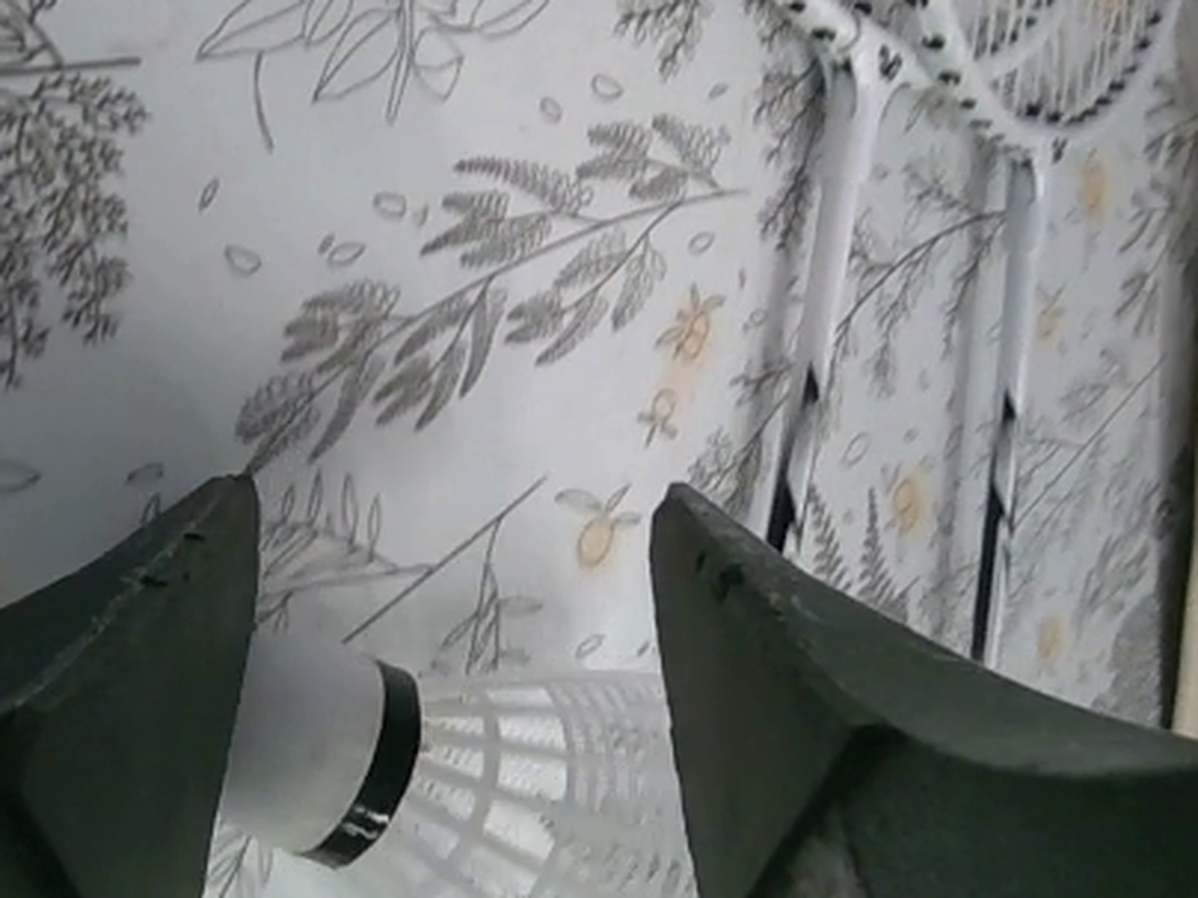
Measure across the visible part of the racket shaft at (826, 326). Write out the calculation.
True size ≈ 8.7 cm
Edges: (798, 534), (860, 82)
Size in pixels = √((860 − 798)² + (534 − 82)²) = 456 px
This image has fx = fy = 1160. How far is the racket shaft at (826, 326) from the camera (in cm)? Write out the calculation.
Depth = focal length × true size / size in pixels = 1160 × 8.7 / 456 = 22.1 cm
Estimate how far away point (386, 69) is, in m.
0.161
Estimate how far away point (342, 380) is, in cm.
16.3
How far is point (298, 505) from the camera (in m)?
0.161
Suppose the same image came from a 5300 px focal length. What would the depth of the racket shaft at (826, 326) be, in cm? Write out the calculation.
Depth = focal length × true size / size in pixels = 5300 × 8.7 / 456 = 101.1 cm
